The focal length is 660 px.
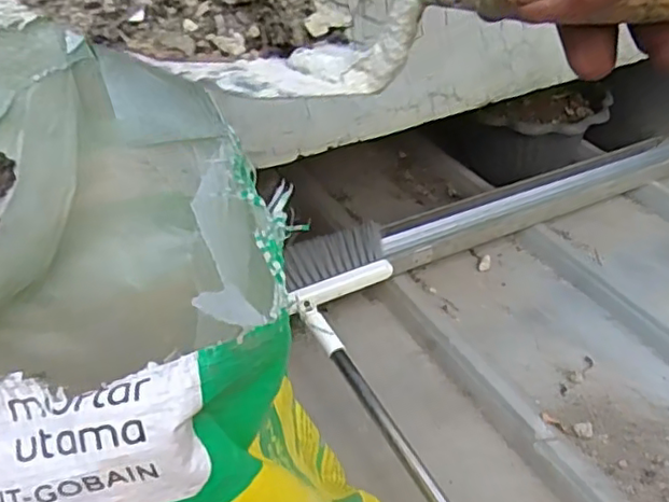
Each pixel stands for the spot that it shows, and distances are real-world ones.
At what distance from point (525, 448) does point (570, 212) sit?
476 mm

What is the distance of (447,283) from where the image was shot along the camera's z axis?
98.2 centimetres

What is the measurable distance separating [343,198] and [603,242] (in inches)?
17.43

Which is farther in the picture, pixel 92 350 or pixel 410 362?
pixel 410 362

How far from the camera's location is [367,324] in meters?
0.929

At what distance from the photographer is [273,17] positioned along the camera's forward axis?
23.9cm

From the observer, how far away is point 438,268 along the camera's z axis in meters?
1.006

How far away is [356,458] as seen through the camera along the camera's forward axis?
76.6 cm

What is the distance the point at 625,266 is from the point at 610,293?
71 mm

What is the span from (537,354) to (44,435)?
0.734 metres

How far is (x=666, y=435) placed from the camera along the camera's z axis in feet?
2.476

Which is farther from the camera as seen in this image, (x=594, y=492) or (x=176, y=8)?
(x=594, y=492)

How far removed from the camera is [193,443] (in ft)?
0.850

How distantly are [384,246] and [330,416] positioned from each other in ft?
0.823

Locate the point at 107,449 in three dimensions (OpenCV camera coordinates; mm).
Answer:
(-80, 72, 247)

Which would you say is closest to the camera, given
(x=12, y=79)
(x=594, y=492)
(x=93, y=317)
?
(x=12, y=79)

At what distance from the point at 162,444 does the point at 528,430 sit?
0.607 meters

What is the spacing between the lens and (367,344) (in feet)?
2.958

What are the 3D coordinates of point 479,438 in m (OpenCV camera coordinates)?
(0.174, 0.225, 0.771)

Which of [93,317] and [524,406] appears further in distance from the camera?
[524,406]

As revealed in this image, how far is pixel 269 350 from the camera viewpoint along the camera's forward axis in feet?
0.895

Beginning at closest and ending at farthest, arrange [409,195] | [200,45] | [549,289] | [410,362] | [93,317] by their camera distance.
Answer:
[200,45] → [93,317] → [410,362] → [549,289] → [409,195]

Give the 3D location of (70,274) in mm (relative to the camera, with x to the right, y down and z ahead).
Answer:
(-181, 17, 485)
